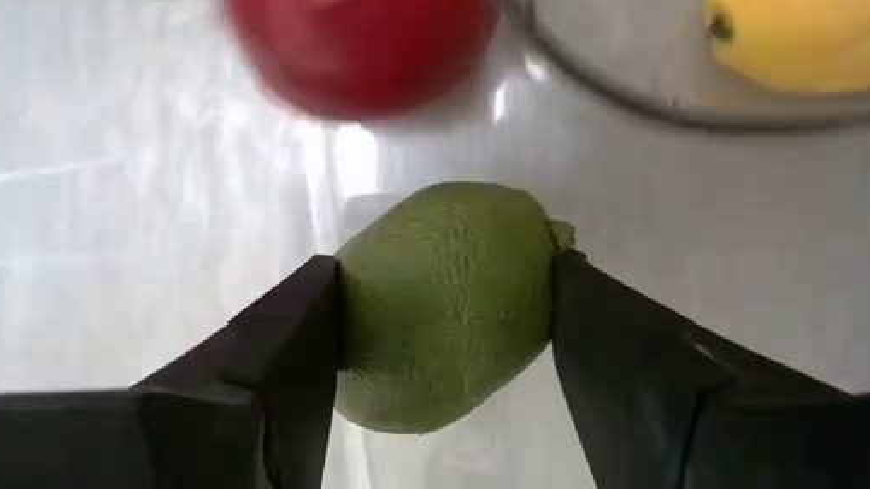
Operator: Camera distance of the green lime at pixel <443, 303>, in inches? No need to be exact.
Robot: I'd say 4 in.
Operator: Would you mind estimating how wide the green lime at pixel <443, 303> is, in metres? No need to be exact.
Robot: It measures about 0.04 m.
